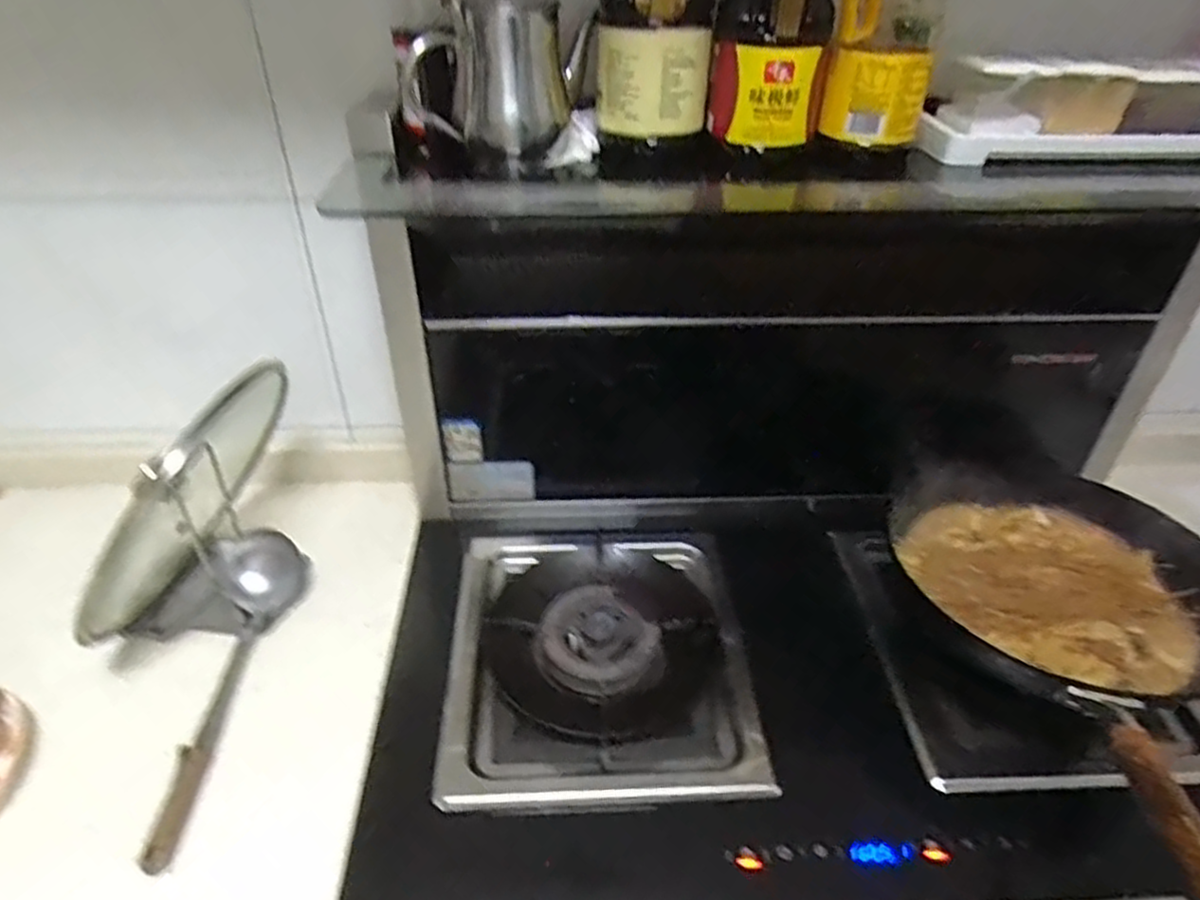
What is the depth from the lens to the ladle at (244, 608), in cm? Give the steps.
Opposite edges: (299, 549), (140, 865)
True size parallel to the image plane ≈ 34.1 cm
Apparent size = √((299 - 140)² + (865 - 549)²) = 354 px
Focal length ≈ 740 px
Depth = focal length · true size / apparent size = 740 · 34.1 / 354 = 71.3 cm
